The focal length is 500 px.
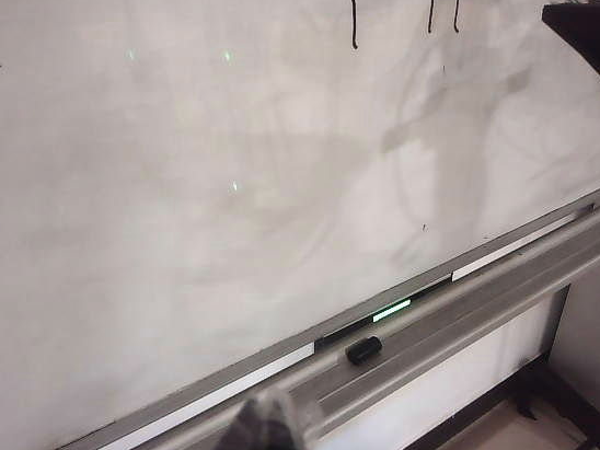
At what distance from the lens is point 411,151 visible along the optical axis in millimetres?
420

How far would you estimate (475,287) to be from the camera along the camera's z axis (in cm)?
55.6

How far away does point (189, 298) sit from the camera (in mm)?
360

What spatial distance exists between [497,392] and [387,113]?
1397mm

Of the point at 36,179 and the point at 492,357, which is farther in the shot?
the point at 492,357

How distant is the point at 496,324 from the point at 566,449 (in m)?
1.208

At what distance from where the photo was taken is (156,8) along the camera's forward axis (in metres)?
0.259

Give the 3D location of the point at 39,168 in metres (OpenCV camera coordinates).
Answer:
(-0.137, -0.030, 0.264)

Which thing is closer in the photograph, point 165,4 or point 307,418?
point 165,4

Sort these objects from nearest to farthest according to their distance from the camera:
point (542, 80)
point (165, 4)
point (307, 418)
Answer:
point (165, 4) → point (307, 418) → point (542, 80)

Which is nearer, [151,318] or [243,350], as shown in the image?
[151,318]

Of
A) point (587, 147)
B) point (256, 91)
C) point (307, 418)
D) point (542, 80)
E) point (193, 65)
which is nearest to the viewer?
point (193, 65)

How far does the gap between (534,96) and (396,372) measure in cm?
29.8

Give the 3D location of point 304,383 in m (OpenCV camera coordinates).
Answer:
(0.004, 0.142, 0.448)

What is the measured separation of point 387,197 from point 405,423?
1032 mm

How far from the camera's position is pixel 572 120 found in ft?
1.791

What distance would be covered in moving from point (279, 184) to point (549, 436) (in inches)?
58.65

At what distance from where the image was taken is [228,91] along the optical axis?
303mm

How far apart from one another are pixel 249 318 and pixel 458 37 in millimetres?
279

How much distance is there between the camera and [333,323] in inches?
18.41

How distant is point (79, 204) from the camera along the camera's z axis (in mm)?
284

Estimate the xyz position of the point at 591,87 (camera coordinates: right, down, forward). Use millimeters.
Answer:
(317, -150, 536)

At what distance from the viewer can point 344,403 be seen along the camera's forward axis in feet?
1.392
